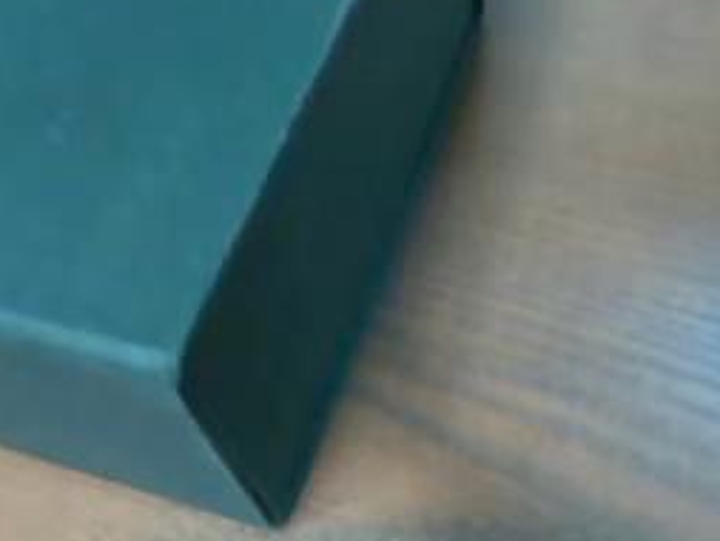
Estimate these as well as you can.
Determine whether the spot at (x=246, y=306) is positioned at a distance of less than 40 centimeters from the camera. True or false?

True

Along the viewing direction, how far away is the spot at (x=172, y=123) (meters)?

0.182 meters

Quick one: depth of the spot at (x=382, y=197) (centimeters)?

24.1 centimeters

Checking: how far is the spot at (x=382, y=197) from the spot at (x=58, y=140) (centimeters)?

8.7 centimeters

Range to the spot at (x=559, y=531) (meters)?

0.209 meters

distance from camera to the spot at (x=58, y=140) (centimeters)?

18.4 centimeters

